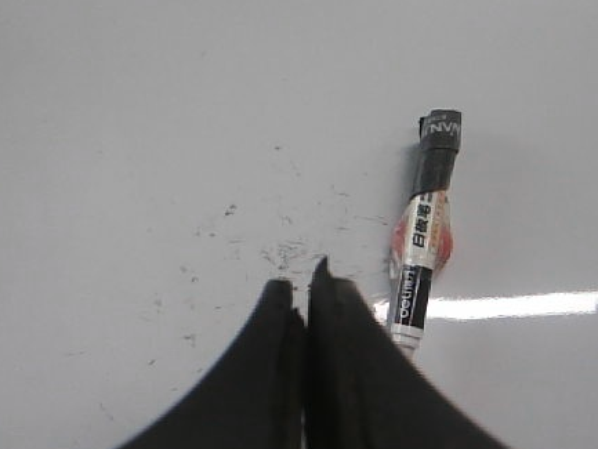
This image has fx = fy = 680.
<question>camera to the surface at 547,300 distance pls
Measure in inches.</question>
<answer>About 13.3 in</answer>
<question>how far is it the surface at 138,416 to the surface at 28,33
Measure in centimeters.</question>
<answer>About 21.9 cm</answer>
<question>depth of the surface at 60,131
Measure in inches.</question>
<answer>About 14.5 in</answer>
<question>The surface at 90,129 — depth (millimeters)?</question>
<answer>About 368 mm</answer>
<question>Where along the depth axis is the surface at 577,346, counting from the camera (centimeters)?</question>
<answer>About 33.3 cm</answer>
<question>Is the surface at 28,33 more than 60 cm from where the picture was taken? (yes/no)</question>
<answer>No</answer>
